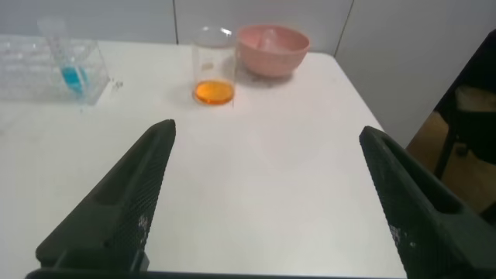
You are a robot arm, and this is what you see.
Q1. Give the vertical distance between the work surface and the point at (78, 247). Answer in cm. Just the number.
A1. 19.2

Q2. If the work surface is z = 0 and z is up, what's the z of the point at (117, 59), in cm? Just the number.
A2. 0.0

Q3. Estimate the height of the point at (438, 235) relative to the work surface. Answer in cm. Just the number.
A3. 19.5

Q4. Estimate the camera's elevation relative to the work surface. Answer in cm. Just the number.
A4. 25.8

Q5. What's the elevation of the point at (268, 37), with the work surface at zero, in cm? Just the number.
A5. 4.9

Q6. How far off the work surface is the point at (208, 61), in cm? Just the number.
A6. 8.2

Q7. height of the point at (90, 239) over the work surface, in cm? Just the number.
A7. 19.2

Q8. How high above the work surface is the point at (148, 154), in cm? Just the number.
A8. 18.7

